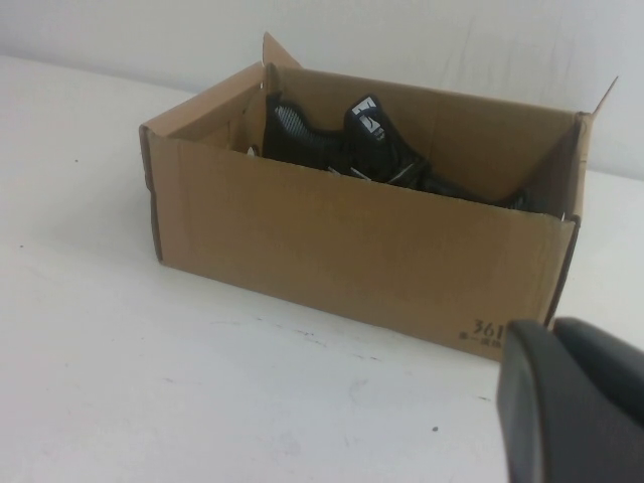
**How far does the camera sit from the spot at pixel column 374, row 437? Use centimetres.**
38.0 centimetres.

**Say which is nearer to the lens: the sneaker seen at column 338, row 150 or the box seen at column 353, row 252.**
The box.

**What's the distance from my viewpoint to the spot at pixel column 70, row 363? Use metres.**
0.425 metres.

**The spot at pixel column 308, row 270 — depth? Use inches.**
18.5 inches.

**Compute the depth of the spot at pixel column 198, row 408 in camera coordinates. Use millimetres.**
395 millimetres.

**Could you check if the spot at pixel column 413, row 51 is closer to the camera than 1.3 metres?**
Yes.

